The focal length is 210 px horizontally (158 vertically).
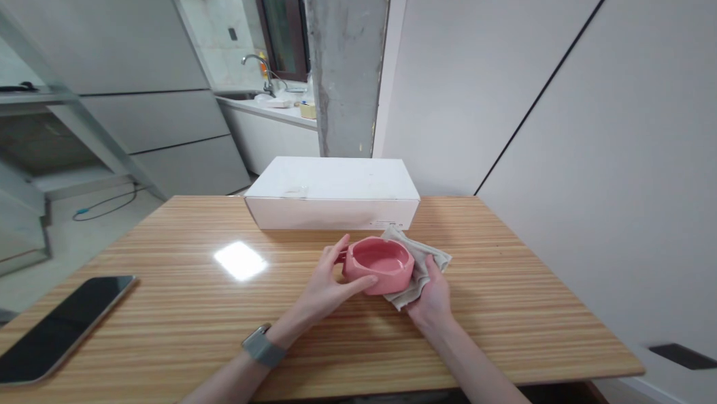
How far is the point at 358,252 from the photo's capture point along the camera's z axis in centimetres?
38.3

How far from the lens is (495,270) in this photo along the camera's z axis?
412mm

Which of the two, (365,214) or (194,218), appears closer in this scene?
(365,214)

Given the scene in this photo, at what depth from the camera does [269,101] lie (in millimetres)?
1124

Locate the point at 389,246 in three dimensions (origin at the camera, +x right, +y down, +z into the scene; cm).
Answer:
(5.4, 10.2, 37.7)

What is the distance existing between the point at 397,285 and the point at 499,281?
21.5 centimetres

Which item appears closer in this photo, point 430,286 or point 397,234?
point 430,286

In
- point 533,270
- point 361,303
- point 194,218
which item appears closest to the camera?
point 361,303

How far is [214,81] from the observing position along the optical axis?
2.04m

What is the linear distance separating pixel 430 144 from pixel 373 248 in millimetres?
467

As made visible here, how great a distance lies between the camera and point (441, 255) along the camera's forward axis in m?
0.34

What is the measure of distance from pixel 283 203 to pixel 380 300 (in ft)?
0.94

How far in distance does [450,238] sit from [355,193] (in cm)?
26.2

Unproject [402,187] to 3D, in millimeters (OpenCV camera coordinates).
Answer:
(97, -42, 457)

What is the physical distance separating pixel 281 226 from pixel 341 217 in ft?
0.47

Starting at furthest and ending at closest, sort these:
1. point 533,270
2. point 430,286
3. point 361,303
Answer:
point 533,270 → point 361,303 → point 430,286

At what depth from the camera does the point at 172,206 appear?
553mm

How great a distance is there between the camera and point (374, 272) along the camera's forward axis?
0.30 m

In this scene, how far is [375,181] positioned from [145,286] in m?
0.49

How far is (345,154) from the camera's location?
0.82 meters

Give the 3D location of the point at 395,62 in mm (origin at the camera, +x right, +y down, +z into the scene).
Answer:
(98, -491, 531)

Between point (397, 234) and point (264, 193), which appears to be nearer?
point (397, 234)

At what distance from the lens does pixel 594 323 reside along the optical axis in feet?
1.11
